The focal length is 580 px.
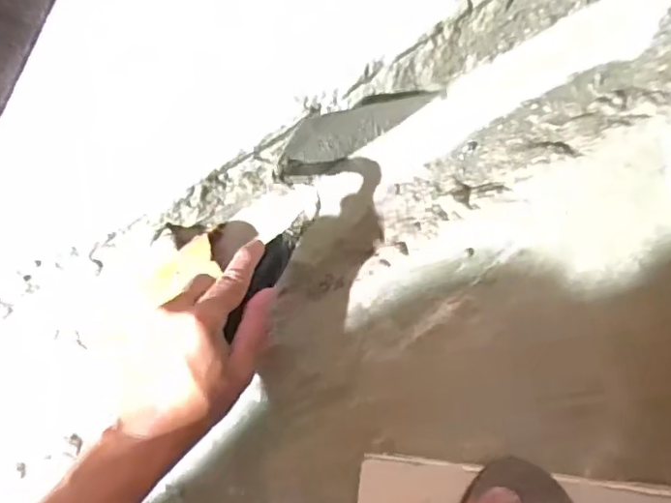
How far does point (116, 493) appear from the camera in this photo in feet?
1.074

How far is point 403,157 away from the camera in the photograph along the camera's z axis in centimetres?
52.8

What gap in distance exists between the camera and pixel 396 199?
0.521 metres

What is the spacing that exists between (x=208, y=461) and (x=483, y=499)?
217 mm

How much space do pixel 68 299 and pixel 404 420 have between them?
0.300 m

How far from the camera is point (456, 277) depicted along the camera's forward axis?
469mm

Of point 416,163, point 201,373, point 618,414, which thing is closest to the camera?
point 201,373

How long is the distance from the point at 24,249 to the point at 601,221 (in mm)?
475

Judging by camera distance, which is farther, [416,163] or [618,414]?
[416,163]

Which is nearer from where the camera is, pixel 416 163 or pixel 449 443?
pixel 449 443

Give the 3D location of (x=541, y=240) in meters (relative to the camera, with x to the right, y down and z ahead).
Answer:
(0.167, -0.009, 0.469)

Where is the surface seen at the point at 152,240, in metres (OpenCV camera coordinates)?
(-0.157, -0.010, 0.498)

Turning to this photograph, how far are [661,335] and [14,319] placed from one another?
21.05 inches

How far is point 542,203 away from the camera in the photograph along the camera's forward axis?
471 mm

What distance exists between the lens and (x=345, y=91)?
493 mm

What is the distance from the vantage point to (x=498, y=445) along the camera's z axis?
460mm

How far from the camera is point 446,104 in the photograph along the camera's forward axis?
529mm

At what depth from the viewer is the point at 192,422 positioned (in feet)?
1.204

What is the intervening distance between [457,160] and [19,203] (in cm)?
37.8

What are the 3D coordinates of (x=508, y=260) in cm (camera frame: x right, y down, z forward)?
(14.0, 0.7, 46.9)

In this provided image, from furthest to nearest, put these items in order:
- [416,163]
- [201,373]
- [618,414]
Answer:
[416,163] > [618,414] > [201,373]

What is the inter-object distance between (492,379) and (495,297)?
2.61 inches

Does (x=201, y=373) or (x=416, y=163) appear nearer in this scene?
(x=201, y=373)
